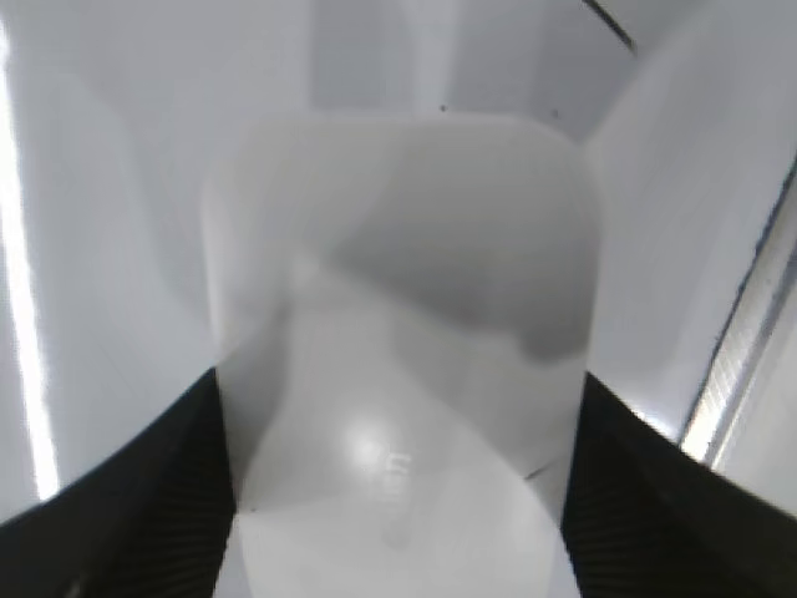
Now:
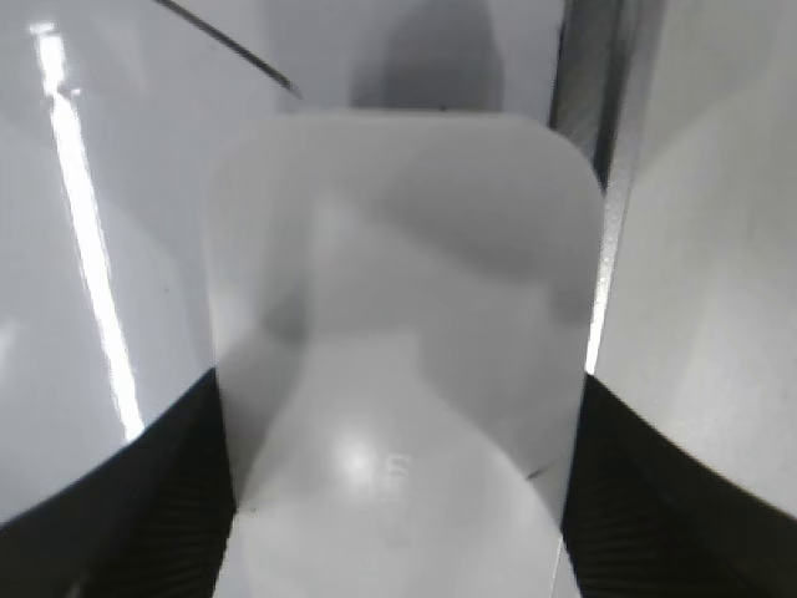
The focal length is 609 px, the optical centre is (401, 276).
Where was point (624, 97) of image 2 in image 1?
out of view
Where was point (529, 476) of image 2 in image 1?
moved
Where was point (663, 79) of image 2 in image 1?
out of view
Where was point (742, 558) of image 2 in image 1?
on the gripper
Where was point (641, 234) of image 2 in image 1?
out of view
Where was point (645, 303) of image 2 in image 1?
out of view
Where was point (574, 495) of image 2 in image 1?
on the gripper
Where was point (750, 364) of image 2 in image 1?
out of view
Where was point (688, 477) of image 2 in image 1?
on the gripper
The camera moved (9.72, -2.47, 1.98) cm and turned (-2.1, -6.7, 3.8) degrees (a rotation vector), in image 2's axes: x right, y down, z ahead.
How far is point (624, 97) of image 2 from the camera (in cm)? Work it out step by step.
In image 1: out of view, so can't triangulate
Depth by eye ≈ 12.8 cm
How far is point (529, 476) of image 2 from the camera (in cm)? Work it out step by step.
In image 1: it moved, so can't triangulate
Depth by eye ≈ 10.5 cm
